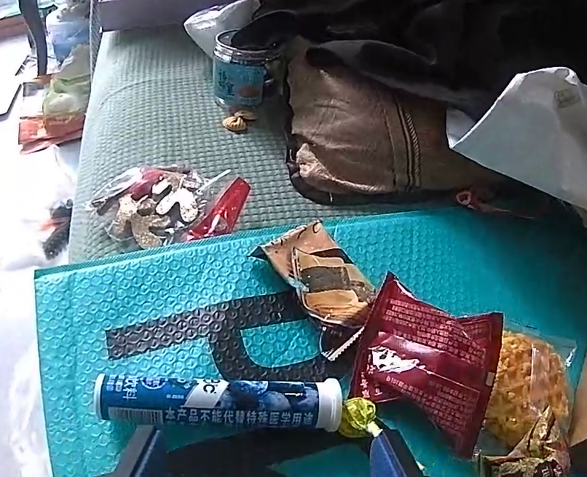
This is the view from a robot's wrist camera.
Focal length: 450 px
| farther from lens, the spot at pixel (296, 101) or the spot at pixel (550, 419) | the spot at pixel (296, 101) |
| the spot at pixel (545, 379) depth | 11 in |
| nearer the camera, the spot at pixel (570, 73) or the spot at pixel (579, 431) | the spot at pixel (579, 431) |
